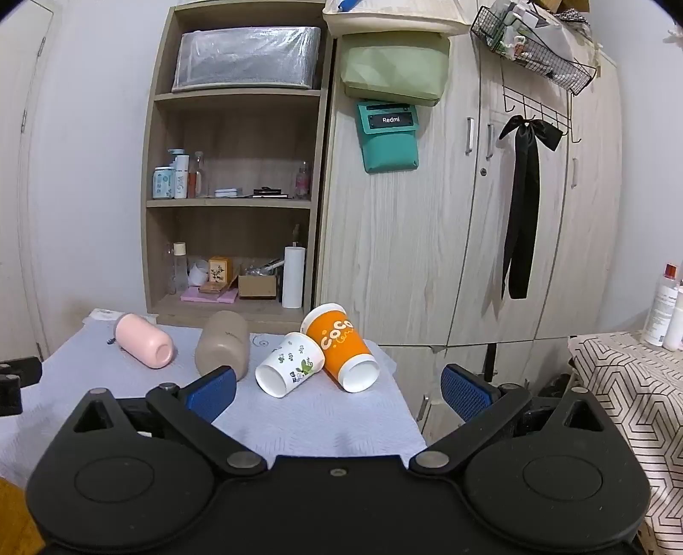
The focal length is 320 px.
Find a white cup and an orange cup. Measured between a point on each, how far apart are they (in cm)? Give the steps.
White cup: pixel (297, 359), depth ≈ 41.3 cm
Orange cup: pixel (349, 361), depth ≈ 41.9 cm
Difference in the image plane ≈ 6.9 cm
Depth difference = 41.9 - 41.3 = 0.6 cm
Distance = √(difference in the image plane² + depth difference²) = √(6.9² + 0.6²) = 6.9 cm
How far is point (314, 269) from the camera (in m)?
0.851
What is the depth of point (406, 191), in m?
0.732
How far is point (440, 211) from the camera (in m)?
0.756
